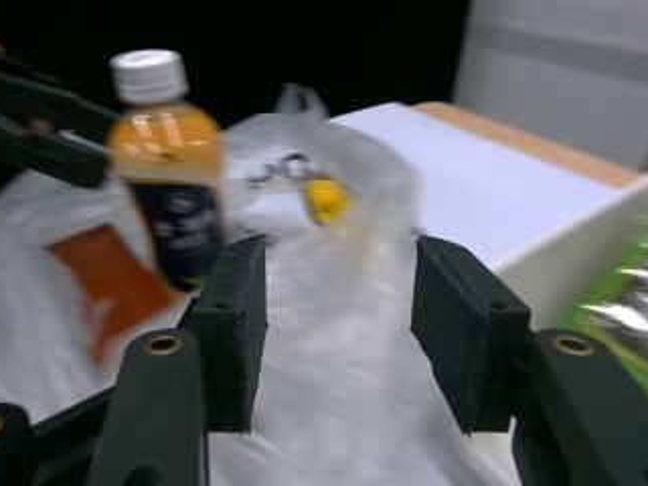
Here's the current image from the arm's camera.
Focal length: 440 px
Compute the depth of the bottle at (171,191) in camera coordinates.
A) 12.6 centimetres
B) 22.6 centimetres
B
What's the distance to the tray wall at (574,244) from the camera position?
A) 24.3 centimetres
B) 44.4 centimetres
A
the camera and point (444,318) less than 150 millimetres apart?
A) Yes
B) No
A
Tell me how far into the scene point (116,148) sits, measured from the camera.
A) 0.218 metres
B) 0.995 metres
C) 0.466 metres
A
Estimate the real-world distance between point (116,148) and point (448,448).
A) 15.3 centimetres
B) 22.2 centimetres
B
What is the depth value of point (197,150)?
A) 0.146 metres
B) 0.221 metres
B
